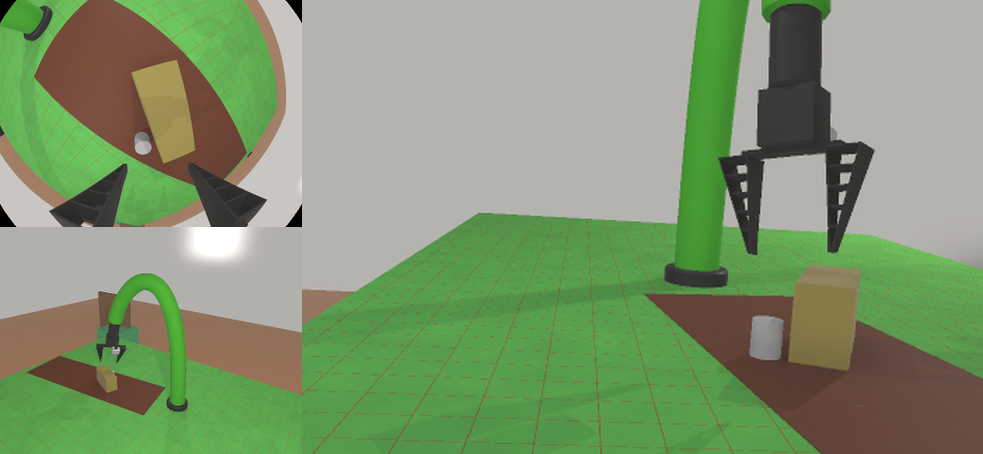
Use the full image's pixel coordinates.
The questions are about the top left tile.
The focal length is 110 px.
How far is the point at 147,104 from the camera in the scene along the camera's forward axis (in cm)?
11.7

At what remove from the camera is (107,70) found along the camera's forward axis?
0.164 m

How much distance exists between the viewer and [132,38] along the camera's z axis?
0.505 feet

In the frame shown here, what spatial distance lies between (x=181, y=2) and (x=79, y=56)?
234mm

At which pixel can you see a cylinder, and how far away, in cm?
[142,143], 17.4 cm

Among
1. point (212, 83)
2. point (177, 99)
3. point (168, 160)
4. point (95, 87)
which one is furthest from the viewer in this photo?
point (212, 83)

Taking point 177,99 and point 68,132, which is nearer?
point 177,99

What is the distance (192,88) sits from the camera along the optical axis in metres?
0.197

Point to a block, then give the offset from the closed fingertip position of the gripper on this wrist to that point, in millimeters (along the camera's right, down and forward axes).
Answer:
(166,108), offset (8, -70, 4)

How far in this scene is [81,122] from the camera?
181 millimetres

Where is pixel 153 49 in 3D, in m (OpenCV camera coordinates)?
(0.004, -0.109, 0.165)

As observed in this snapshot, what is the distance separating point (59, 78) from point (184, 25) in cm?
26.1

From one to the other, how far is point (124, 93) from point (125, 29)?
116 millimetres

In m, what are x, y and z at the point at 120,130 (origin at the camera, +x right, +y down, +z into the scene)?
(-0.057, 0.031, 0.197)

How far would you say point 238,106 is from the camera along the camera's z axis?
232 millimetres

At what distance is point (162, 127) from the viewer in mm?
127

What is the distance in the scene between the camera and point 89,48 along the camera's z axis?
146mm

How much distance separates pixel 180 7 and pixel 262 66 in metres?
0.347
